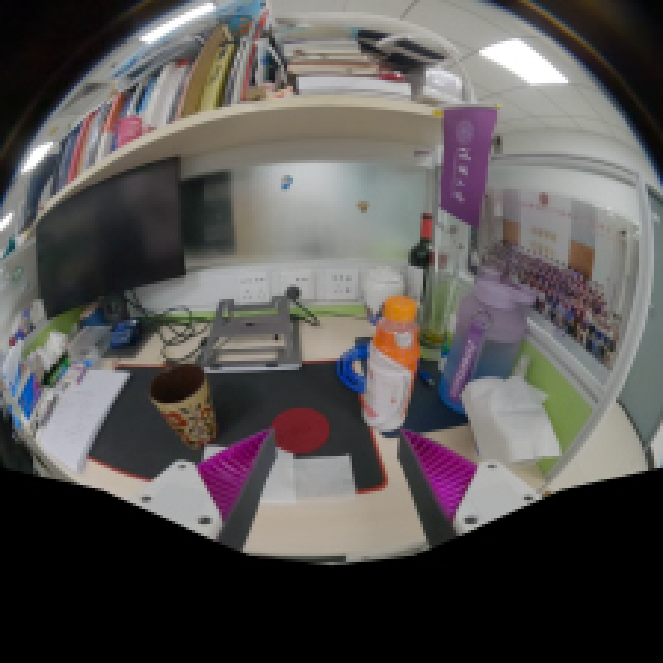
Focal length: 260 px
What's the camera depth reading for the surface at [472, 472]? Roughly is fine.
82 mm.
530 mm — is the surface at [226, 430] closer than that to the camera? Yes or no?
Yes.
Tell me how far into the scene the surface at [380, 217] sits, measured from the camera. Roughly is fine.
609 mm.
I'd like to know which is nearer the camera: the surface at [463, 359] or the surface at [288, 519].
The surface at [288, 519].
